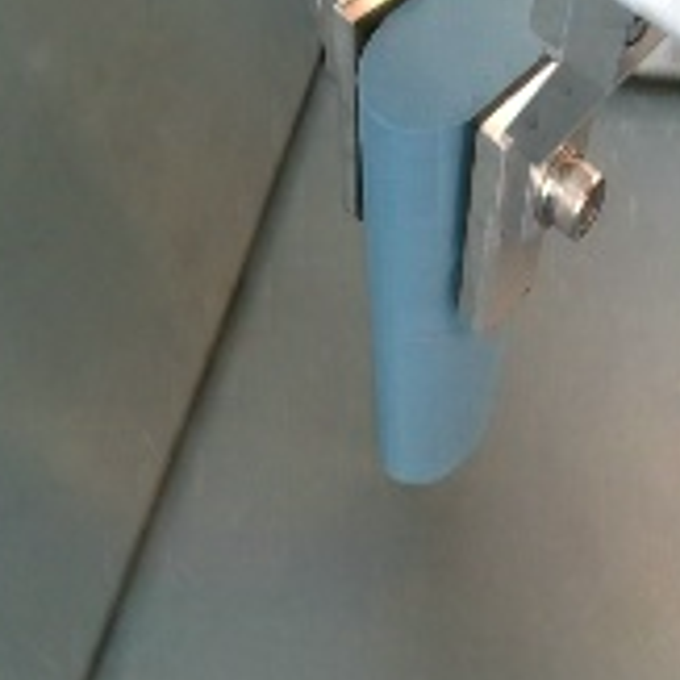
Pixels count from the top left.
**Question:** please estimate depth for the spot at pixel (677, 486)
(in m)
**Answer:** approx. 0.215 m

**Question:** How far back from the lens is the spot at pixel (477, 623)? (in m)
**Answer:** approx. 0.203 m

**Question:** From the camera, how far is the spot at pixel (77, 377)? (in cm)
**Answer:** approx. 22.6 cm

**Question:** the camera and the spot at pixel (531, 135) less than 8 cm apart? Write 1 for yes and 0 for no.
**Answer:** 0

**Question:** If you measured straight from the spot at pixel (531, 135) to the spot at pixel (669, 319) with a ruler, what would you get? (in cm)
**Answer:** approx. 17.3 cm

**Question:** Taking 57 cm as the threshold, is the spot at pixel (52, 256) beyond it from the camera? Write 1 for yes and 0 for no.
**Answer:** 0

